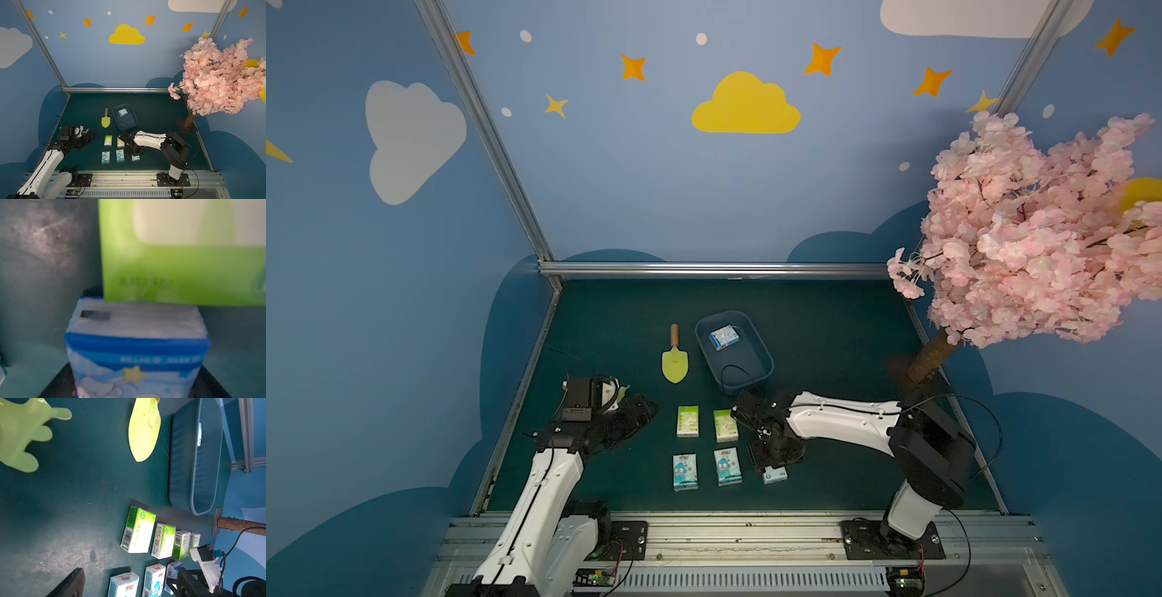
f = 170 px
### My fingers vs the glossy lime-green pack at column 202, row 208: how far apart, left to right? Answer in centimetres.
1.3 centimetres right.

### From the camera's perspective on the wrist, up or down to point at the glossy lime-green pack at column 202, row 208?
Up.

